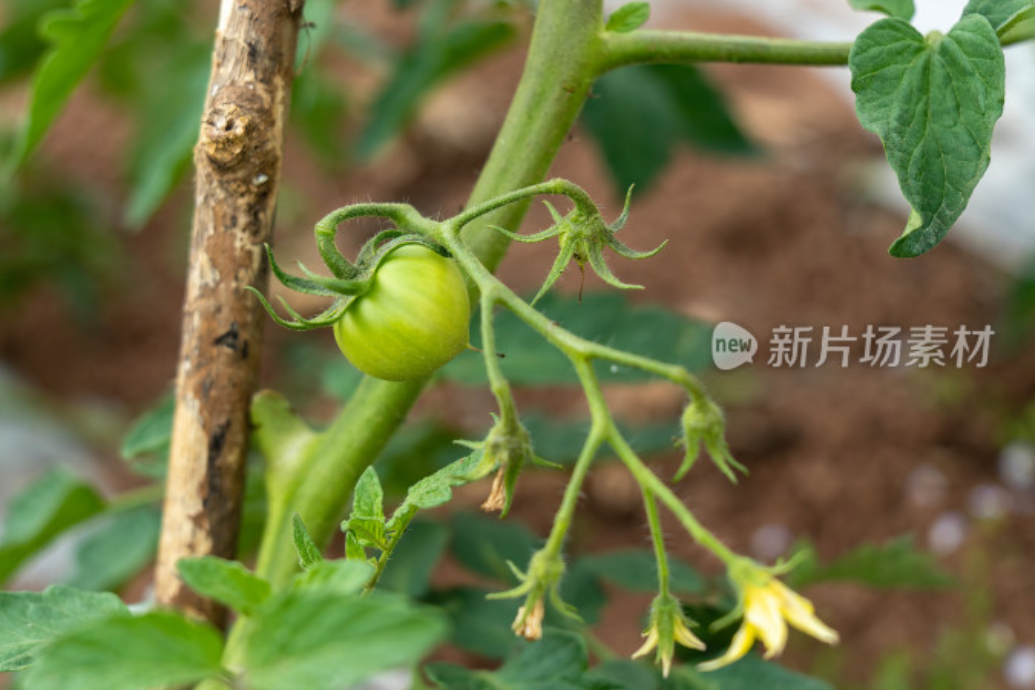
Jaw opening for the unripe green tomato fruit at (407, 316)?
2.7 cm
Could a parallel gripper set to 5.4 cm close around the small green leaflet at (931, 115)?
A. No B. Yes
B. Yes
From this photo, how wide is the drooping flower at (767, 615)?
A. 2.2 cm B. 4.4 cm
A. 2.2 cm
i need the depth for the drooping flower at (767, 615)
A. 60.5 cm B. 20.9 cm C. 42.4 cm D. 29.8 cm
D. 29.8 cm
How far is the tomato calyx at (339, 279) from where the picture was taken?
A. 32.7 cm B. 275.8 cm C. 135.5 cm D. 66.6 cm
A. 32.7 cm
Range to the green leaf at (597, 327)?
A. 100.7 cm B. 45.9 cm
B. 45.9 cm
